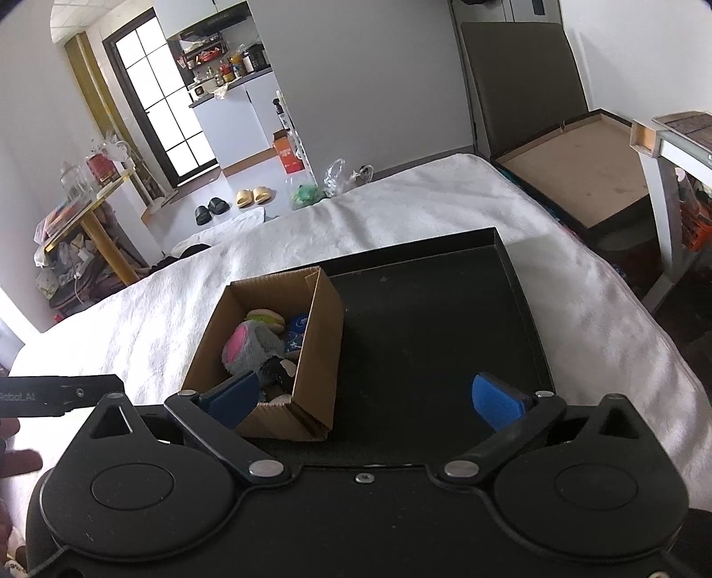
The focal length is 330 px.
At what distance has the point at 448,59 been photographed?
1307 millimetres

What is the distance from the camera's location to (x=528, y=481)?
1.92 inches

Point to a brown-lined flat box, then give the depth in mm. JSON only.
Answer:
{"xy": [578, 169], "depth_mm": 565}

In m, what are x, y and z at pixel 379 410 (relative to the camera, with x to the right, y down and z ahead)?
(0.016, 0.131, 0.354)

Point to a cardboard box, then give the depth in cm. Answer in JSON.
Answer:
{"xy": [318, 351], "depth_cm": 34.8}

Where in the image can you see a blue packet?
(298,327)

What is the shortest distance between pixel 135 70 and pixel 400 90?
2.641 meters

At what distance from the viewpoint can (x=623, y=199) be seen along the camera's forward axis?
470 millimetres

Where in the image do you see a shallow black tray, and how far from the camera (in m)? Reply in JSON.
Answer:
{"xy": [436, 320], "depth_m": 0.421}

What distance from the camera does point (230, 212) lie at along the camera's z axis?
1976 millimetres

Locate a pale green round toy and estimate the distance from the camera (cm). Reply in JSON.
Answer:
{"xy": [266, 318], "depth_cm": 44.3}

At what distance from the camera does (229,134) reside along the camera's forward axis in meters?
2.341

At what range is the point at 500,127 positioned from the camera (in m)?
0.701

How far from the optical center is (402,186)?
70.0cm

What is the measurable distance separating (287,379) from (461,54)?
1687 mm

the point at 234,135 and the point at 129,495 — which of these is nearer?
the point at 129,495

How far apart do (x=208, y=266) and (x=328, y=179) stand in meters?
0.973

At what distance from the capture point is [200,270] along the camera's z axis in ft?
2.323

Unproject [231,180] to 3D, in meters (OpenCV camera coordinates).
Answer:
(-1.112, -0.935, 2.457)

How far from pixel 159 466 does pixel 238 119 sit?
282.6 cm

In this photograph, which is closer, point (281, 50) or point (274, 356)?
point (274, 356)

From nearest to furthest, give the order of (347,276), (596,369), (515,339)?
(596,369) → (515,339) → (347,276)
